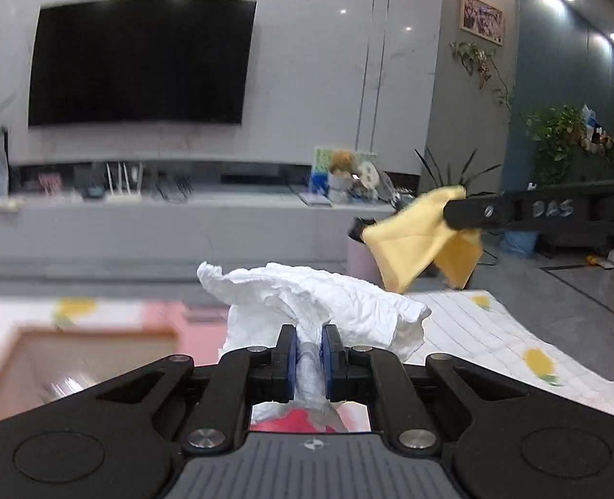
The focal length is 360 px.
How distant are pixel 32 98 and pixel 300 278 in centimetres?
204.4

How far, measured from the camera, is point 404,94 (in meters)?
2.04

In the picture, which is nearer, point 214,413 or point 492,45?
point 214,413

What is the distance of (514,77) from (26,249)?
3410 millimetres

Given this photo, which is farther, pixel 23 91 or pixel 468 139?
pixel 468 139

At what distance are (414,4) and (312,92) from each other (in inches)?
36.41

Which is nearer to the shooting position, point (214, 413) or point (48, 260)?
point (214, 413)

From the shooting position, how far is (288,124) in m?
1.93

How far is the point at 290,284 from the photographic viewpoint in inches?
5.98

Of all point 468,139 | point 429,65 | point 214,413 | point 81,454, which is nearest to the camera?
point 81,454

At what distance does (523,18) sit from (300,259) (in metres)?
2.56

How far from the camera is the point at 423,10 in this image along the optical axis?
6.082 ft

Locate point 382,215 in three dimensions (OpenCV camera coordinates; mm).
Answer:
(415, -185, 1969)

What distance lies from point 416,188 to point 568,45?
2.17 metres

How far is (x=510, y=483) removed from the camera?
0.143 ft

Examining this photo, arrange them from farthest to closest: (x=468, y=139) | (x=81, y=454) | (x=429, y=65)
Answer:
(x=468, y=139) > (x=429, y=65) > (x=81, y=454)

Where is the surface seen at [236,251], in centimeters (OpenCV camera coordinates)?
(-36.2, 1.1, 183.9)

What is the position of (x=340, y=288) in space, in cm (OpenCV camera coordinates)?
(1.4, 1.7, 15.5)

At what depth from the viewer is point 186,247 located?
1.75 meters

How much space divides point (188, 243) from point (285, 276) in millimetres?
1698

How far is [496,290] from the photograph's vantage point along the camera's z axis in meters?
1.93

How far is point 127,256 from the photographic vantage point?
1679mm

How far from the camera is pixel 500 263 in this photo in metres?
2.32
